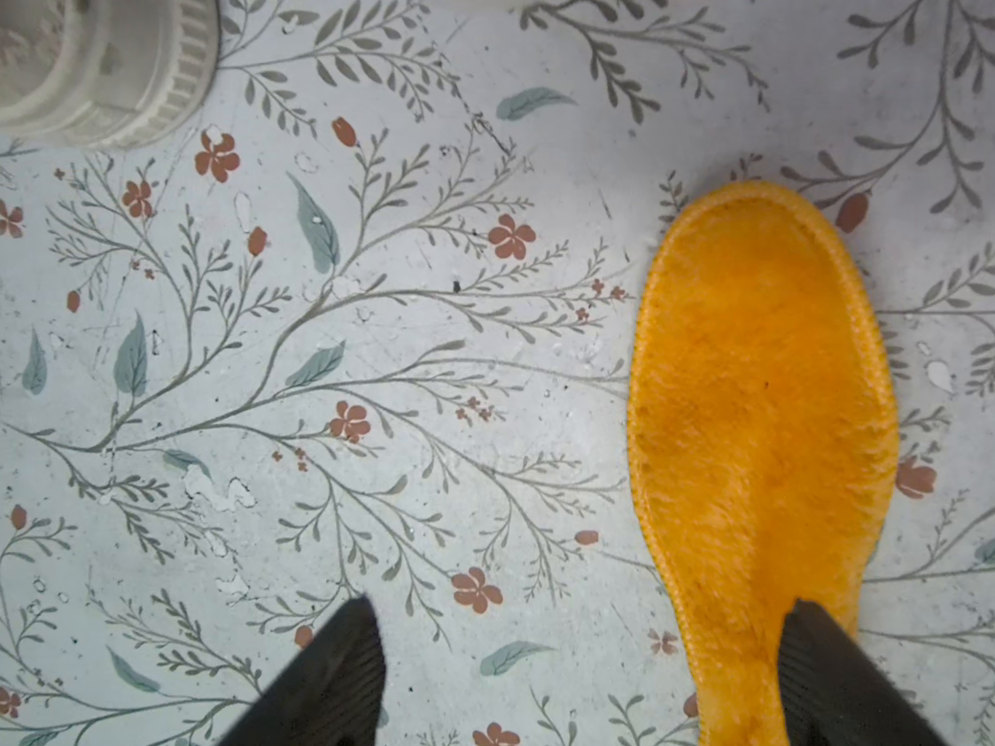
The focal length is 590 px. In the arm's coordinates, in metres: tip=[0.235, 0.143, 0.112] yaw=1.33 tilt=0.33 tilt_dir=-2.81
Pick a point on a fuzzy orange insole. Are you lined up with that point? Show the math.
Fuzzy orange insole: pixel (758, 444)
Where the gripper would land: (639, 417)
Gap right in the image ≈ 0.036 m
Gap up in the image ≈ -0.005 m
Image right, in the arm's axes = (cos(yaw), sin(yaw)) = (cos(1.33), sin(1.33)) = (0.238, 0.971)
Image up, in the arm's axes = (-sin(yaw), cos(yaw)) = (-0.971, 0.238)
Move = gap right × image right + gap up × image up = 0.036 × (0.238, 0.971) + (-0.005) × (-0.971, 0.238) = (0.013, 0.034) m
New position = tip + move = (0.235, 0.143) + (0.013, 0.034) = (0.248, 0.177) m
Length of the move = √(0.013² + 0.034²) = 0.036 m
Lined up (within 0.02 m)? 0.036 ≥ 0.02, so no
